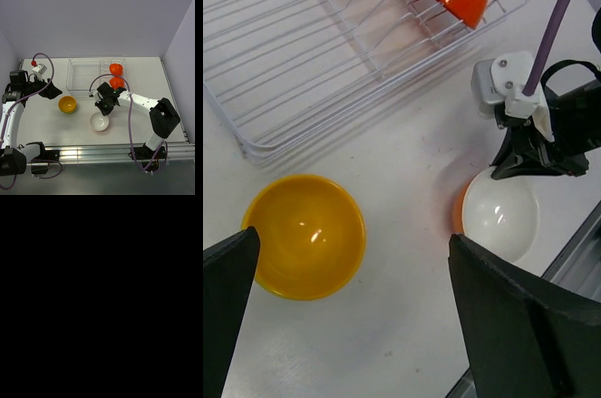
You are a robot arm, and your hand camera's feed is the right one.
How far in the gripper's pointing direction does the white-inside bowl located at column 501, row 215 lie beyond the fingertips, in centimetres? The axial distance from the jaws to the white-inside bowl located at column 501, row 215 is 18.8 cm.
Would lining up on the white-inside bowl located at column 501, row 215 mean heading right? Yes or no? Yes
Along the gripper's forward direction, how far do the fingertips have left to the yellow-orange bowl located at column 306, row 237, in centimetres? The approach depth from the fingertips to the yellow-orange bowl located at column 306, row 237 is about 11.1 cm.
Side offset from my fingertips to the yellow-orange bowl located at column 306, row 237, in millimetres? The left/right displacement of the yellow-orange bowl located at column 306, row 237 relative to the tool tip is 56 mm left.
